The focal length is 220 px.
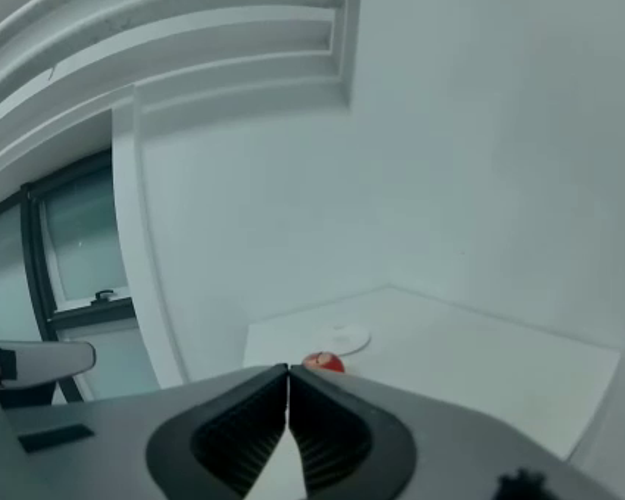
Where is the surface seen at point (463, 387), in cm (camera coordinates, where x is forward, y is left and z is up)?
(29.2, -25.0, -21.9)

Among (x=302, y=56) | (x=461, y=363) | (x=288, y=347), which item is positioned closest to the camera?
(x=461, y=363)

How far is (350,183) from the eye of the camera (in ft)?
2.97

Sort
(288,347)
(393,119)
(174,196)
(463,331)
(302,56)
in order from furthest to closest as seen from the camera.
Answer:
(302,56) > (174,196) > (393,119) > (288,347) > (463,331)

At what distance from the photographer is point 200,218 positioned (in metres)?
0.78

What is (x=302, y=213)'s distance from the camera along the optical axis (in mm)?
860

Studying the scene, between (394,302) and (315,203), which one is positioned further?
(315,203)

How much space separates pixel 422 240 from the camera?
69.7 cm

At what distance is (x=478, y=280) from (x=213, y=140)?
3.319 ft

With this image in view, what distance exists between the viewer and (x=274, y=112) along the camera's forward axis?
83.9 cm

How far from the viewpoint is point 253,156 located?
32.28 inches

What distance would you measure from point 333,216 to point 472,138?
55.2 cm

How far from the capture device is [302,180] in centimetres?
86.1

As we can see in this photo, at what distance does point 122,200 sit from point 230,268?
0.51m

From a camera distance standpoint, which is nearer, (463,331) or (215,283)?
(463,331)

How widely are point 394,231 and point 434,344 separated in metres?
0.48

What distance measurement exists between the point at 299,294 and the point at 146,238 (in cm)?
63.1

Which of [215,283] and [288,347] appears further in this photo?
[215,283]

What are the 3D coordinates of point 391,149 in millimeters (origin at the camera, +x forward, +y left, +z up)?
(733, -284, 353)

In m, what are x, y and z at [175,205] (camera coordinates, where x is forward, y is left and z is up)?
(0.754, 0.524, 0.176)

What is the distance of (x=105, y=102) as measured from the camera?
0.63 metres

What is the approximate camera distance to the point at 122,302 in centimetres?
88.8

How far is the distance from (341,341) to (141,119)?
1.14 metres
